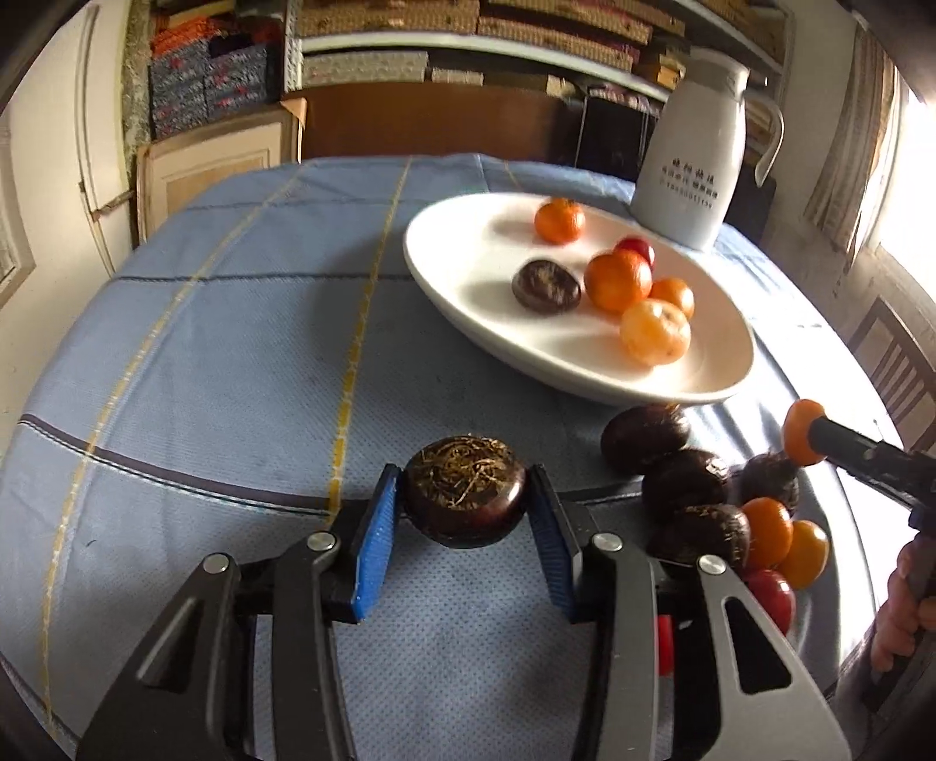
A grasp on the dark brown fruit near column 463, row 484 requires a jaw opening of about 1.4 inches.
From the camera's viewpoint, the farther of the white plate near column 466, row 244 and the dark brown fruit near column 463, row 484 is the white plate.
